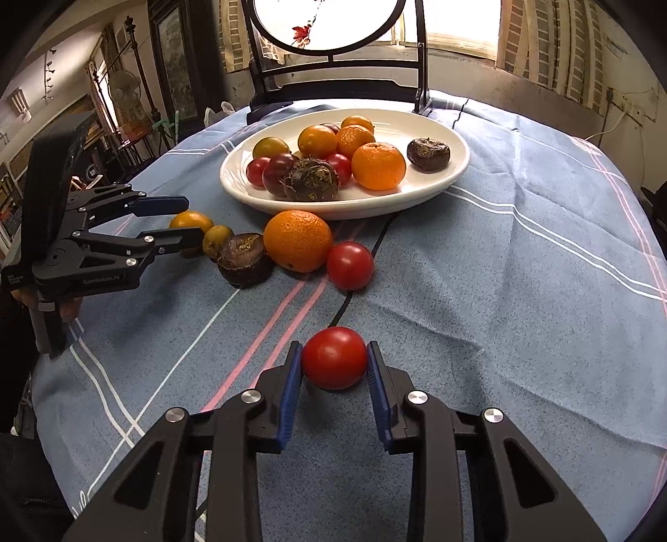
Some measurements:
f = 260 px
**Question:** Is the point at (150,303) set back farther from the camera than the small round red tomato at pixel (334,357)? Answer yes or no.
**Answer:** Yes.

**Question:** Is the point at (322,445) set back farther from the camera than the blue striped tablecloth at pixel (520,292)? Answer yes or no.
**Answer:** No.

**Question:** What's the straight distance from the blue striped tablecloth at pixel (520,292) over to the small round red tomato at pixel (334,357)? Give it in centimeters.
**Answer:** 13.2 cm.

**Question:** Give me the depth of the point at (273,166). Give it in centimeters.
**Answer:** 19.4 cm.

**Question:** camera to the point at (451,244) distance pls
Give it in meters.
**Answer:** 0.170 m.

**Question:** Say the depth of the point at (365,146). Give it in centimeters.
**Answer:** 19.1 cm.

